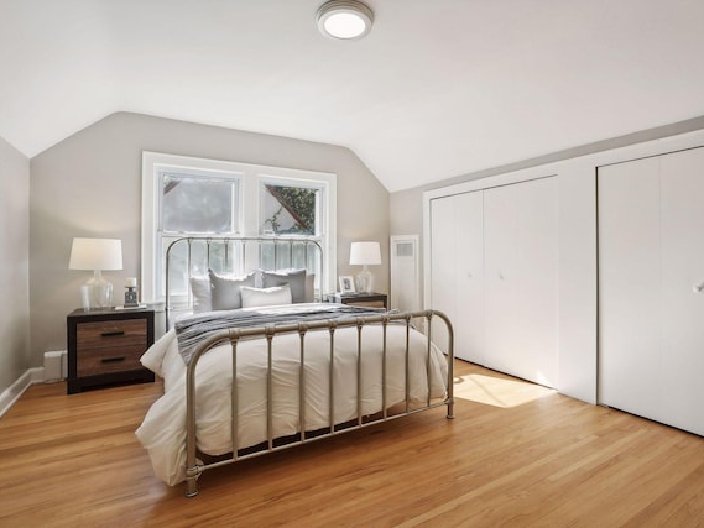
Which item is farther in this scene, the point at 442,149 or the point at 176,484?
the point at 442,149

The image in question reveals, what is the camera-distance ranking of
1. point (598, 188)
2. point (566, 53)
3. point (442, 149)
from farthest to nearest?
point (442, 149), point (598, 188), point (566, 53)

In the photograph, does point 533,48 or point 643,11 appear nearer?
point 643,11

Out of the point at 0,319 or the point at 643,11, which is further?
the point at 0,319

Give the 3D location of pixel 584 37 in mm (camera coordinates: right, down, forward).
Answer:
(1391, -1351, 2312)

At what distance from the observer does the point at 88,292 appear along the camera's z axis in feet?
11.3

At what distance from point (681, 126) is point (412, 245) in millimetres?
2813

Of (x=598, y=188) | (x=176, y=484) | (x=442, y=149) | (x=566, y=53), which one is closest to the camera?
(x=176, y=484)

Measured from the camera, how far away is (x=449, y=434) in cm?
245

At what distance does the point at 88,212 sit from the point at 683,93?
4.66 metres

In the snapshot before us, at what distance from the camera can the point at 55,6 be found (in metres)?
2.00

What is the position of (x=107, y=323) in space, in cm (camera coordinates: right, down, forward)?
(-204, 50, 333)

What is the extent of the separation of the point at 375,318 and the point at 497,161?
228cm

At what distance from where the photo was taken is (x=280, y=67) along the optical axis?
114 inches

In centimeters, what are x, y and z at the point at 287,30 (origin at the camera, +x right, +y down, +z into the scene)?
(-39, -143, 242)

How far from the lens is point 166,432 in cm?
184

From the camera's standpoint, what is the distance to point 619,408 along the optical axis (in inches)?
112

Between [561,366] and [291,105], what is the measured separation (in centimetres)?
327

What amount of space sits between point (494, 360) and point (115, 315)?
11.4 ft

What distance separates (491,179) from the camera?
3.78 meters

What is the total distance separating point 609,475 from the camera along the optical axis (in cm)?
198

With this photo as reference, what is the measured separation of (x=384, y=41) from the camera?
8.23 ft

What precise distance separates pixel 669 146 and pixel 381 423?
8.65ft
